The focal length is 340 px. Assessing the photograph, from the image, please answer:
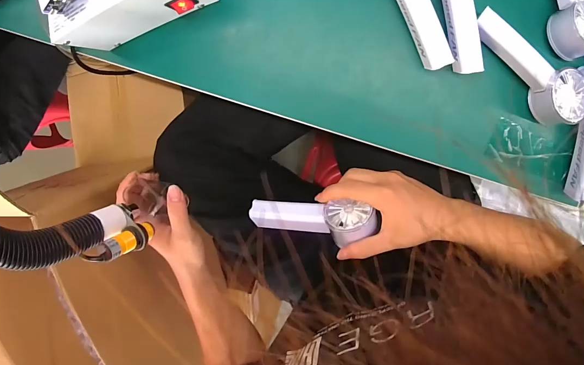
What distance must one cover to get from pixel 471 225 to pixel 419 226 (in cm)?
7.0

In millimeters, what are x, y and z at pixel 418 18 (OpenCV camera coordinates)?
(114, -143, 257)

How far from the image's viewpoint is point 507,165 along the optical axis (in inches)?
12.37

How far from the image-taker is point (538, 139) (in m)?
0.30

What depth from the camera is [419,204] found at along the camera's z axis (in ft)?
1.08

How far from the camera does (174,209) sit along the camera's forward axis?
330mm

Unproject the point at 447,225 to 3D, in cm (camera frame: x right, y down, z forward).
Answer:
(16.5, 5.1, 33.0)

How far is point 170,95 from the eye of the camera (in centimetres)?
67.8

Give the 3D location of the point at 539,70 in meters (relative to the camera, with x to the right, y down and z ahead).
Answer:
(0.241, -0.098, 0.244)

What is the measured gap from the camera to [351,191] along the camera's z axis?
342mm

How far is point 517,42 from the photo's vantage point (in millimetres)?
245

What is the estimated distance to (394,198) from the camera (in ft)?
1.06

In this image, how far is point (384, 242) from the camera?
332 millimetres
